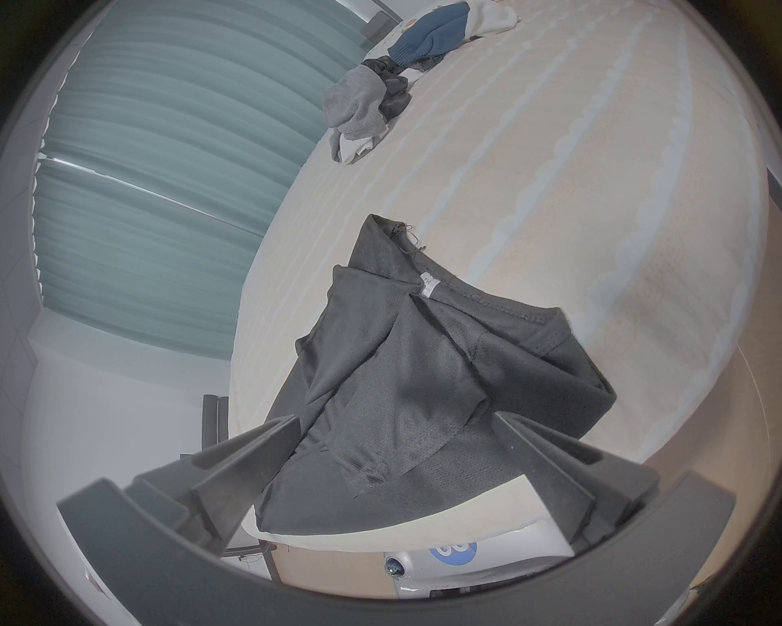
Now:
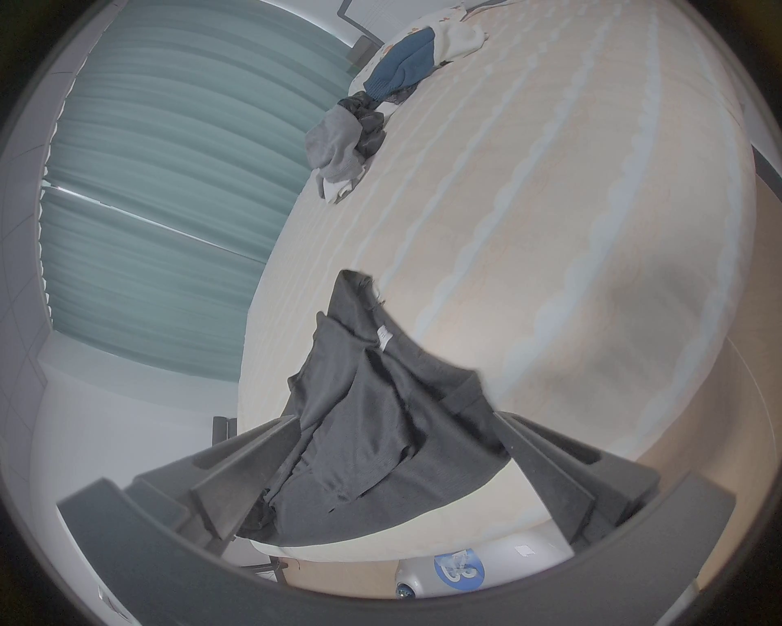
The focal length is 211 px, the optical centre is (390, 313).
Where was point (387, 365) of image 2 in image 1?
[437, 312]
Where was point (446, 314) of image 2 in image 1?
[512, 252]
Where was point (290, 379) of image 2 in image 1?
[298, 342]
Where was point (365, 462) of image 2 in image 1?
[411, 431]
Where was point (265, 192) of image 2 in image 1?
[267, 163]
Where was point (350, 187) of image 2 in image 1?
[370, 145]
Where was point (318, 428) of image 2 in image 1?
[333, 397]
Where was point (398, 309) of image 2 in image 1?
[444, 254]
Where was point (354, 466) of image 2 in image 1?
[392, 438]
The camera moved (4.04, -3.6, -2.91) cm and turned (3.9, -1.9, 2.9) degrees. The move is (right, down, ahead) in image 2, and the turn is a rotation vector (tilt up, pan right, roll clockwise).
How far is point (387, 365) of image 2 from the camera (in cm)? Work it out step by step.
In image 1: (437, 312)
Lens distortion: small
Corrected for the turn = (437, 312) rotated by (-3.9, 1.9, -2.9) degrees = (445, 324)
Disparity in x = 445 − 387 = 58 px
Pixels from centre = 445 − 390 = 55 px
Depth = (focal length × move right − pixels from centre × move ahead) / disparity = (211 × 4.04 − 55 × (-2.91)) / 58 = (852.44 − (-160.05)) / 58 = 1012.49 / 58 = 17.5 cm
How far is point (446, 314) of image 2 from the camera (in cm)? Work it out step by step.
In image 1: (512, 252)
Lens distortion: too large to triangulate
Estimated depth ≈ 15.2 cm
